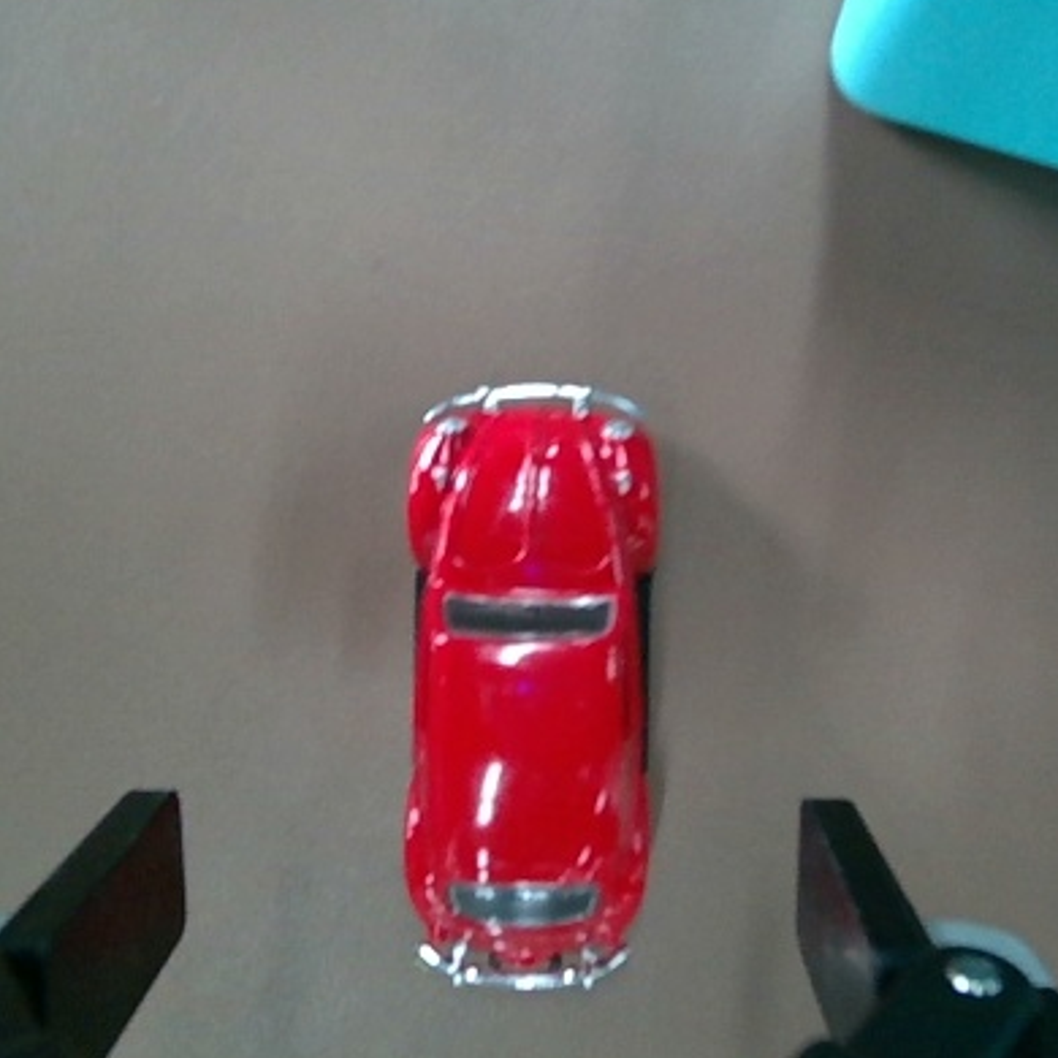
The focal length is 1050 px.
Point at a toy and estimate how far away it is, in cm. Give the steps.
Pixel: (535, 476)
Edges: (417, 685), (648, 687)
Apparent span = √((648 − 417)² + (687 − 685)²) = 231 px
Real span ≈ 4.2 cm
Depth = focal length × real span / apparent span = 1050 × 4.2 / 231 = 19.1 cm
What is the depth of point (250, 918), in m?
0.210
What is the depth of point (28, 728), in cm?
21.1
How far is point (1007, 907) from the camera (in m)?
0.210
